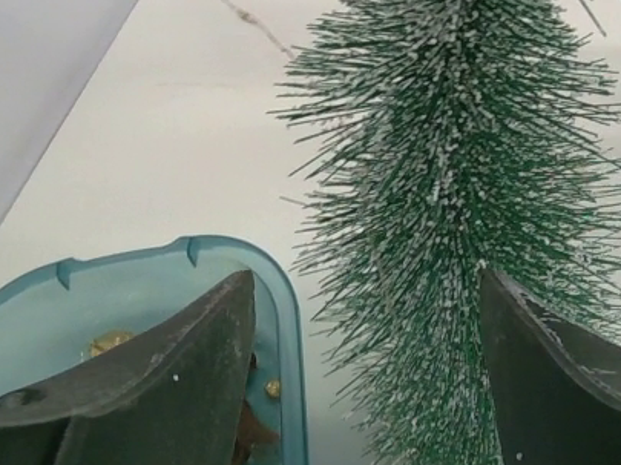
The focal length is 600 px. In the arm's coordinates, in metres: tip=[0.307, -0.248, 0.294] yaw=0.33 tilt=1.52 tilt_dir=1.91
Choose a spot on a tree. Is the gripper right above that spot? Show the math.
Tree: pixel (448, 92)
Going straight down, the gripper lands at: (429, 442)
Gap right in the picture ≈ 0.026 m
Gap up in the picture ≈ 0.045 m
Picture right, in the arm's axes = (cos(yaw), sin(yaw)) = (cos(0.33), sin(0.33)) = (0.946, 0.324)
Picture up, in the arm's axes = (-sin(yaw), cos(yaw)) = (-0.324, 0.946)
Move = gap right * picture right + gap up * picture up = 0.026 * (0.946, 0.324) + 0.045 * (-0.324, 0.946) = (0.010, 0.051) m
New position = tip + move = (0.307, -0.248) + (0.010, 0.051) = (0.317, -0.197) m
Length of the move = sqrt(0.010^2 + 0.051^2) = 0.052 m
Lined up (within 0.02 m)? 0.052 >= 0.02, so no
